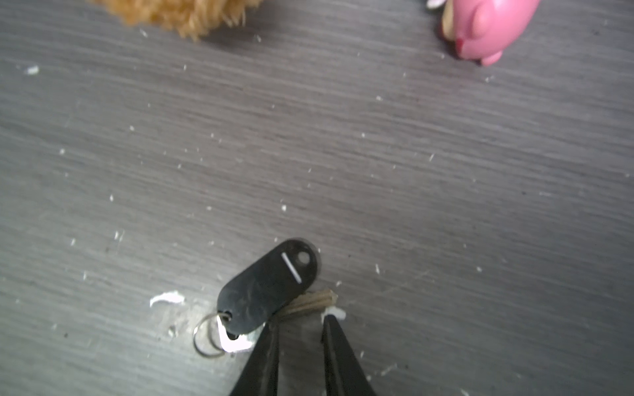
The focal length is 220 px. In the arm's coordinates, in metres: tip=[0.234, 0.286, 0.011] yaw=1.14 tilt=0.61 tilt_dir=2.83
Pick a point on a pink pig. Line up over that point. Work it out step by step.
Pink pig: at (483, 25)
Where the gripper would land: (301, 322)
Error right in the picture: about 0.074 m
Error up in the picture: about 0.112 m
Picture right, in the arm's axes = (cos(yaw), sin(yaw)) = (cos(1.14), sin(1.14)) = (0.418, 0.909)
Picture up, in the arm's axes = (-sin(yaw), cos(yaw)) = (-0.909, 0.418)
Move = error right * picture right + error up * picture up = 0.074 * (0.418, 0.909) + 0.112 * (-0.909, 0.418) = (-0.071, 0.114) m
Goal = tip + move = (0.234, 0.286) + (-0.071, 0.114) = (0.163, 0.400) m
Distance to move = sqrt((-0.071)^2 + 0.114^2) = 0.134 m
Already lined up (within 0.02 m)? 0.134 >= 0.02, so no
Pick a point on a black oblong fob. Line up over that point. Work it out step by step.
Black oblong fob: at (282, 274)
Where the gripper would land: (301, 322)
Error right in the picture: about -0.007 m
Error up in the picture: about 0.020 m
Picture right, in the arm's axes = (cos(yaw), sin(yaw)) = (cos(1.14), sin(1.14)) = (0.418, 0.909)
Picture up, in the arm's axes = (-sin(yaw), cos(yaw)) = (-0.909, 0.418)
Move = error right * picture right + error up * picture up = -0.007 * (0.418, 0.909) + 0.020 * (-0.909, 0.418) = (-0.021, 0.002) m
Goal = tip + move = (0.234, 0.286) + (-0.021, 0.002) = (0.213, 0.288) m
Distance to move = sqrt((-0.021)^2 + 0.002^2) = 0.021 m
Already lined up (within 0.02 m)? 0.021 >= 0.02, so no
